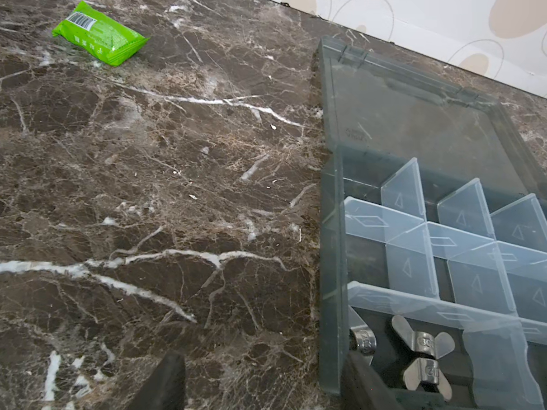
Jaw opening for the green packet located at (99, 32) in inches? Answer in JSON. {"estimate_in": 1.5}
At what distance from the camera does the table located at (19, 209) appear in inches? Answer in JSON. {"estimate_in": 9.0}
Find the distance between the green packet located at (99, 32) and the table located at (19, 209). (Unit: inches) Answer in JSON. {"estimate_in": 6.8}
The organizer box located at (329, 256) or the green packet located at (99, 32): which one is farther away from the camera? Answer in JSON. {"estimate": "green packet"}
